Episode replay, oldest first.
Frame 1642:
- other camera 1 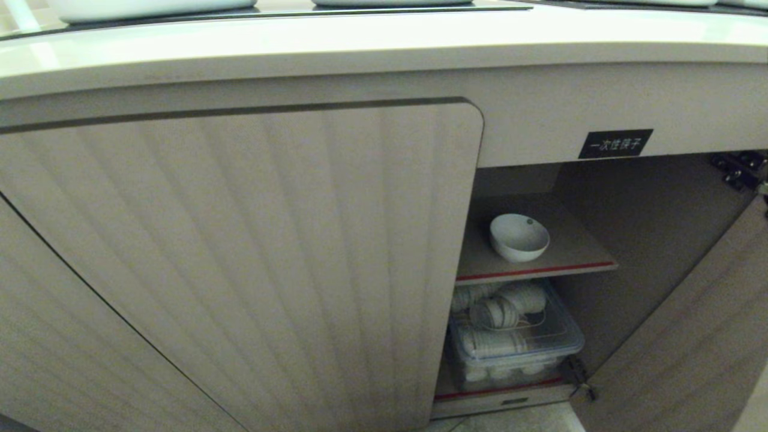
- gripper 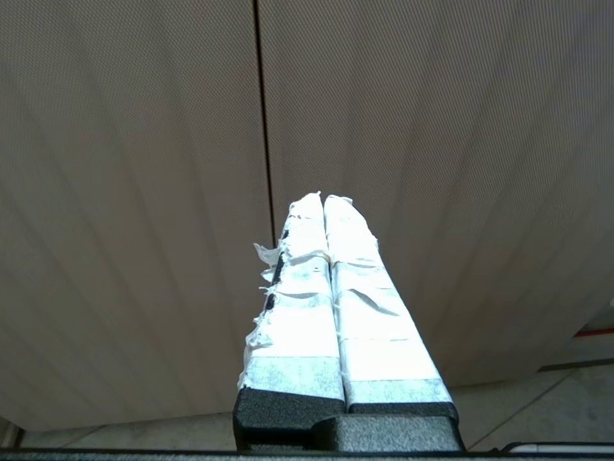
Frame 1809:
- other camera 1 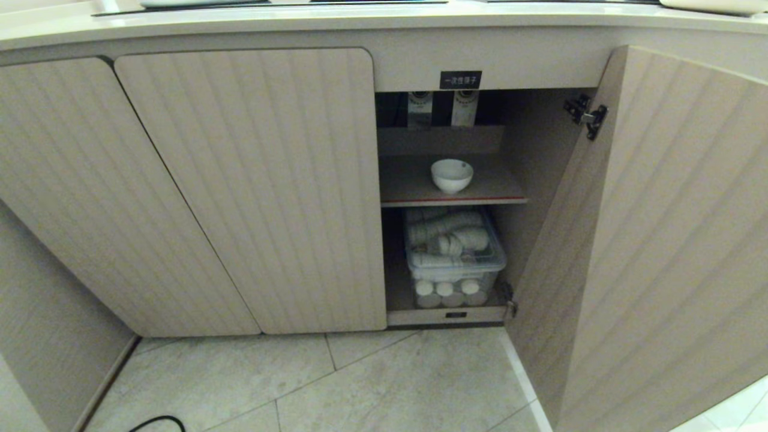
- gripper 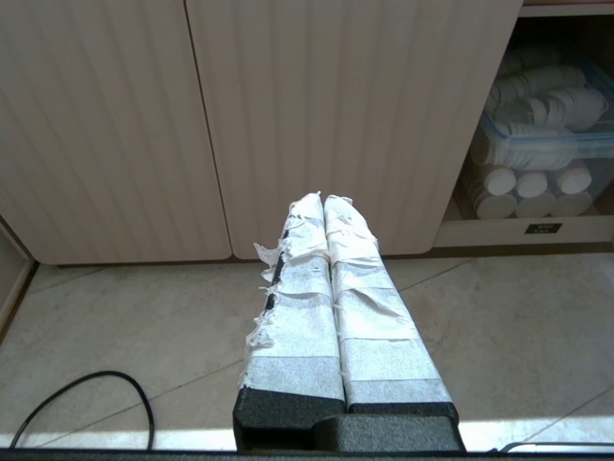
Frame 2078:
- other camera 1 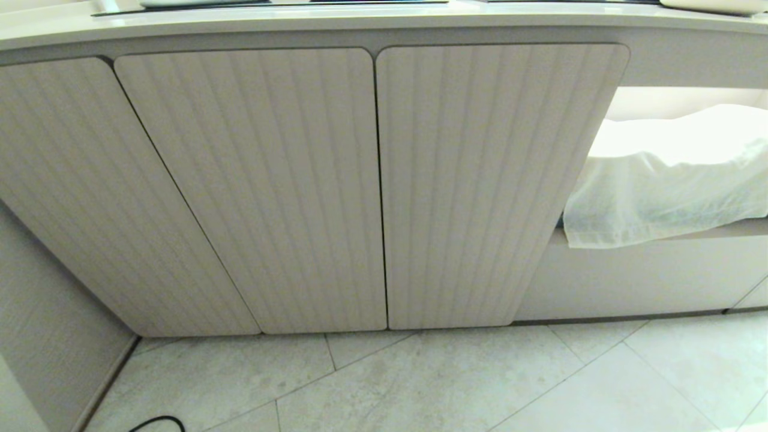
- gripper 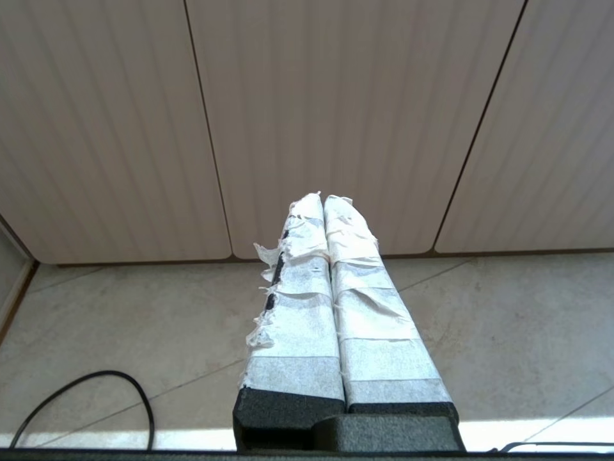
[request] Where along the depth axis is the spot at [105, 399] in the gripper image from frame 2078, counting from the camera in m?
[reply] around 0.730 metres
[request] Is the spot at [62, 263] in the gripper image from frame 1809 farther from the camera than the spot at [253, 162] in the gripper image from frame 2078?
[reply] yes
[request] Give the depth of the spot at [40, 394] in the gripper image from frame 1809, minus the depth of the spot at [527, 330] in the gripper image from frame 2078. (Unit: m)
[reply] -0.116 metres
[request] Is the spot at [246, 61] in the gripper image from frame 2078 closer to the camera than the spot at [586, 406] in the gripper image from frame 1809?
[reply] yes
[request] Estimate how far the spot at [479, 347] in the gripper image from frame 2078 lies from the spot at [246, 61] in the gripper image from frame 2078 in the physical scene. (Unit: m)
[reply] around 0.670 metres
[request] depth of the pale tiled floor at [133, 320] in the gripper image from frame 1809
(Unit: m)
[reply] around 0.842 metres
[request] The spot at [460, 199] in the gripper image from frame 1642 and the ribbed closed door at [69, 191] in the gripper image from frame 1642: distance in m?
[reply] around 0.306 metres
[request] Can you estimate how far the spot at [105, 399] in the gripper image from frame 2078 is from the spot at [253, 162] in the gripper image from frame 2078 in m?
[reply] around 0.502 metres
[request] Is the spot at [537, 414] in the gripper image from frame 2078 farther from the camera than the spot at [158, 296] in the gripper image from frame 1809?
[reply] no
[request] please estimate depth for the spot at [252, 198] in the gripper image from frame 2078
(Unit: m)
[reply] around 0.764 metres
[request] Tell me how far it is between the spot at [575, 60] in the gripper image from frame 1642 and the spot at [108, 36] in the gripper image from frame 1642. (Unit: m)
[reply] around 0.282 metres
